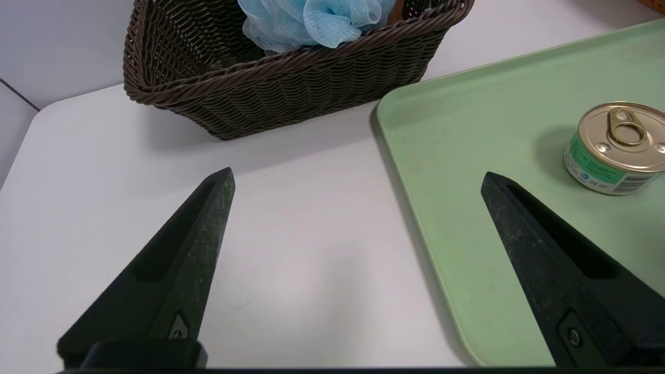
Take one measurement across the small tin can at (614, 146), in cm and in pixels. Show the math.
Actual span ≈ 7.3 cm
Edges: (614, 102), (614, 195)
Span in the image = 195 - 102 = 93 px
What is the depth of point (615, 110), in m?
0.254
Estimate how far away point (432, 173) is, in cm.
29.4
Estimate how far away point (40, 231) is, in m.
0.334
